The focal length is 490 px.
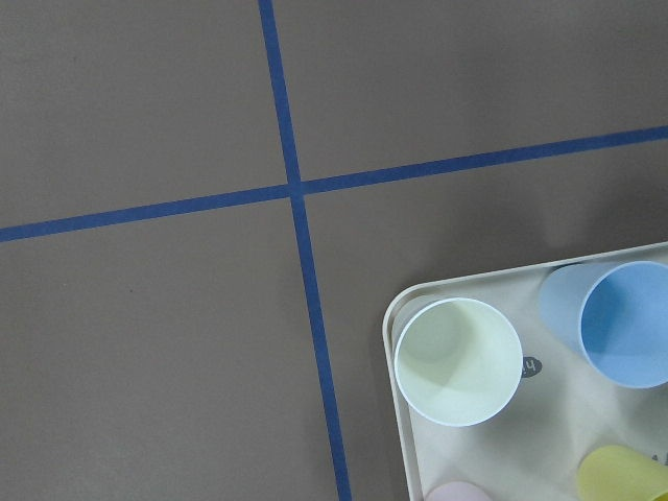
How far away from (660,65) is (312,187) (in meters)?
0.28

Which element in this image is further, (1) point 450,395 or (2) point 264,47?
(2) point 264,47

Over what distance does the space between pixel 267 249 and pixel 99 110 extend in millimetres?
160

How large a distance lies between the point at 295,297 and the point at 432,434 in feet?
0.49

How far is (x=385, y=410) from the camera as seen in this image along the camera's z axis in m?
0.37

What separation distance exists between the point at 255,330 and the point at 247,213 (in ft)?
0.29

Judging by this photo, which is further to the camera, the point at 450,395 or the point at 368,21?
the point at 368,21

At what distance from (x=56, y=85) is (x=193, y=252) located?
0.16m

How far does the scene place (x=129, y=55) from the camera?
0.35 metres

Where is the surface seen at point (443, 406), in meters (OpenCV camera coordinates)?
(0.069, 0.098, 0.310)

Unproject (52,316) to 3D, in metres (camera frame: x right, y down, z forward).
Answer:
(-0.211, 0.048, 0.363)

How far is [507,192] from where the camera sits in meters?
0.37

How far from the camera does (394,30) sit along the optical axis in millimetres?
357

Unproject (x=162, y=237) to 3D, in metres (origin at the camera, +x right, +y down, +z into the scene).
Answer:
(-0.128, -0.012, 0.362)

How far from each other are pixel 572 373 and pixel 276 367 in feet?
0.74

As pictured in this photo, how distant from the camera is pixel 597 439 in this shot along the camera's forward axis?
0.38 m

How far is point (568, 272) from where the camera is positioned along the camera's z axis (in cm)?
33.5

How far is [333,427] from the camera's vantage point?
1.222 ft

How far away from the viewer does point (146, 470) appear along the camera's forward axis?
371mm

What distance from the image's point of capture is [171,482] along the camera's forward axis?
372mm

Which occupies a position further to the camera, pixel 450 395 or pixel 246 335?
pixel 246 335
